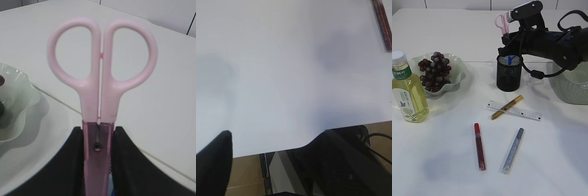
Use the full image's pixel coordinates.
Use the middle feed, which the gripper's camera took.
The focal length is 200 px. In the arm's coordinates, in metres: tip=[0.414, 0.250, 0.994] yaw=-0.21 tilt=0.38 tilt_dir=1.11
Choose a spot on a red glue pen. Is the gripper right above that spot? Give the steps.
Red glue pen: pixel (383, 24)
Spot straight below the gripper: (261, 109)
Error right in the image: about 0.213 m
Error up in the image: about 0.152 m
Image right, in the arm's axes = (cos(yaw), sin(yaw)) = (cos(-0.21), sin(-0.21)) = (0.978, -0.208)
Image up, in the arm's axes = (-sin(yaw), cos(yaw)) = (0.208, 0.978)
Move = error right * image right + error up * image up = 0.213 * (0.978, -0.208) + 0.152 * (0.208, 0.978) = (0.240, 0.104) m
New position = tip + move = (0.414, 0.250) + (0.240, 0.104) = (0.654, 0.354) m
Distance to move = sqrt(0.240^2 + 0.104^2) = 0.262 m
Lined up (within 0.02 m)? 0.262 >= 0.02, so no
